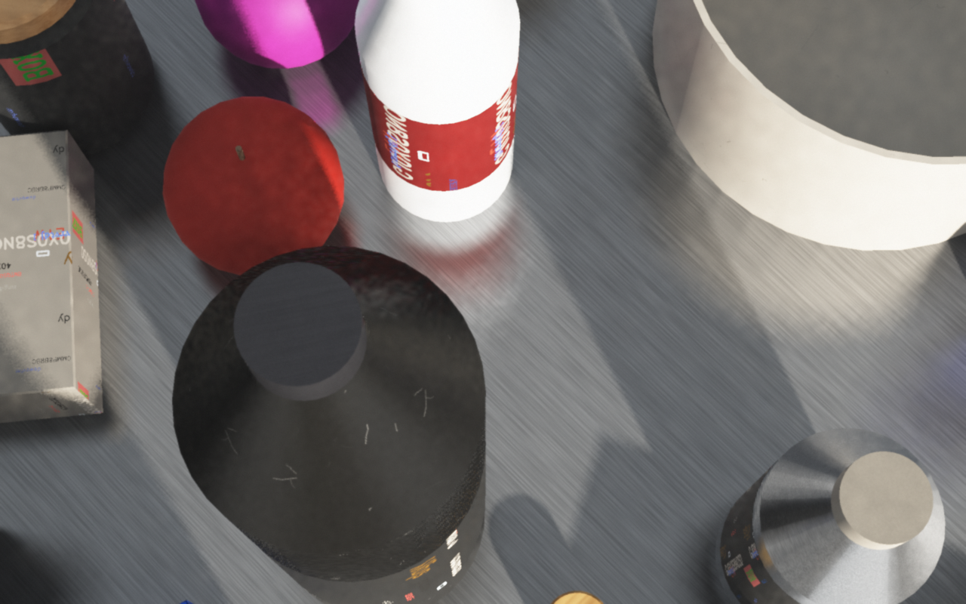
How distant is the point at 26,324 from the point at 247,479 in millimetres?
256

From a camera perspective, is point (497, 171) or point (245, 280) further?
point (497, 171)

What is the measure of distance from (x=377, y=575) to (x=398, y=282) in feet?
0.375

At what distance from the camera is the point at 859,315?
27.47 inches

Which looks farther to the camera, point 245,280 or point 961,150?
point 961,150

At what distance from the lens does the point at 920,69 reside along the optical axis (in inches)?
28.51

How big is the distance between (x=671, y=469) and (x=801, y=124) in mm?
163

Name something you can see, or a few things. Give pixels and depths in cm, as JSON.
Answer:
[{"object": "bottle", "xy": [833, 525], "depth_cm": 53.1}]

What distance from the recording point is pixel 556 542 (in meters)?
0.671

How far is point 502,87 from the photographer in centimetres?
59.5

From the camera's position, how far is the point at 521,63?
73.0 cm

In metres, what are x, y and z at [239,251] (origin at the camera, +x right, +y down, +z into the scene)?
(-0.099, -0.021, 0.652)

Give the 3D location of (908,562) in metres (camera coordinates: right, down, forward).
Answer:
(0.143, 0.088, 0.541)

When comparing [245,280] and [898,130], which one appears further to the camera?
[898,130]

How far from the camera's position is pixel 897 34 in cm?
72.9

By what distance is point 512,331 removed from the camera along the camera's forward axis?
0.696 metres

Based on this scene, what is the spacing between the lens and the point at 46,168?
2.179 ft

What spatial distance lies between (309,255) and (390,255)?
0.255 metres
